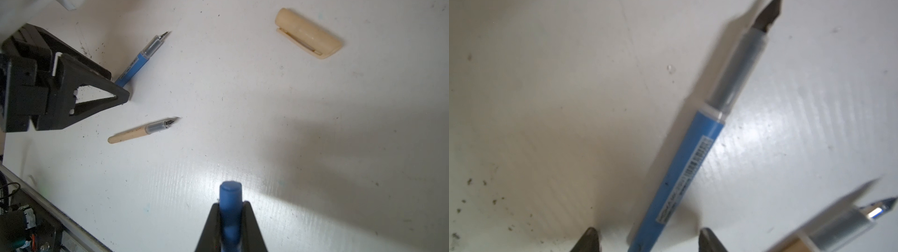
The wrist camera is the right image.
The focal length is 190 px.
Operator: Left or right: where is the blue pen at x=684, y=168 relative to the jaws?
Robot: right
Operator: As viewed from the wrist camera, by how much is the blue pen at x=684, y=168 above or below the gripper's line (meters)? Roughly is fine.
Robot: up by 0.04 metres
